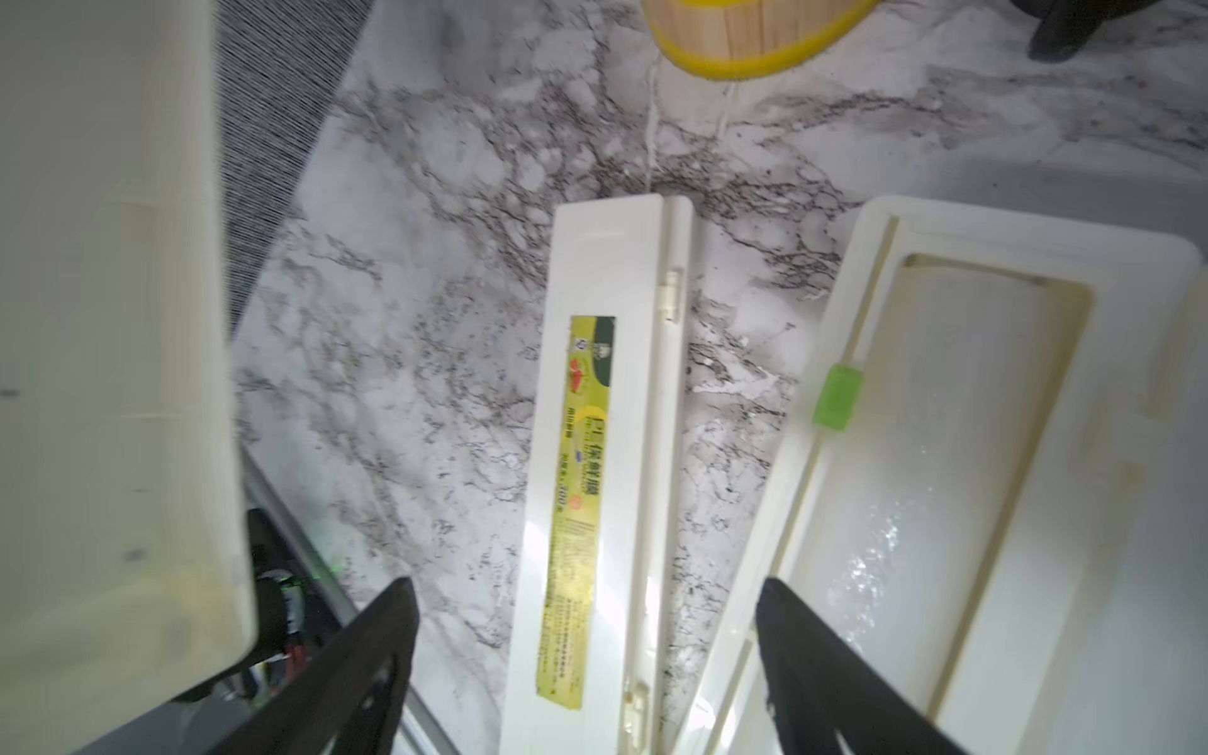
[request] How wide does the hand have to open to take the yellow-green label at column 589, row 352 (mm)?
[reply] 28mm
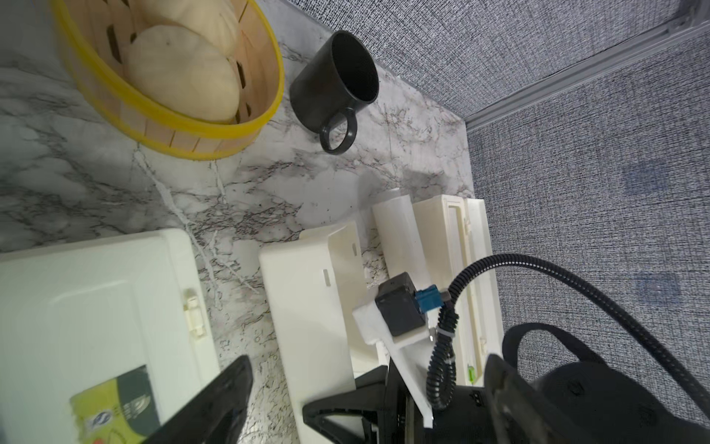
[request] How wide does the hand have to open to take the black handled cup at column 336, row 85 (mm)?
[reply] 80mm
